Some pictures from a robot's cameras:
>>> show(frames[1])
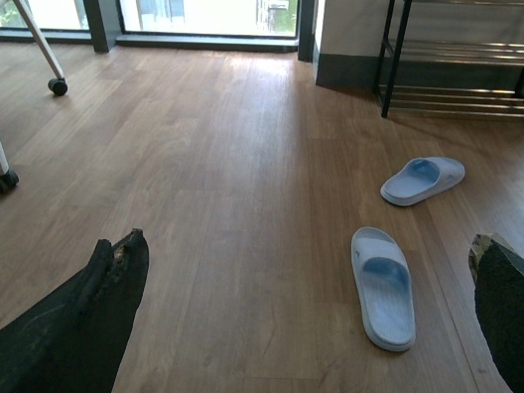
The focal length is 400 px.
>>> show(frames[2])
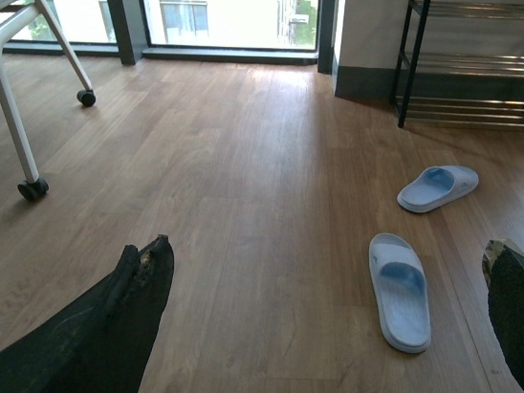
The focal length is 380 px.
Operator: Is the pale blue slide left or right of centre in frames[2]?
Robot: right
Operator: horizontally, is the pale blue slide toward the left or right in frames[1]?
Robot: right
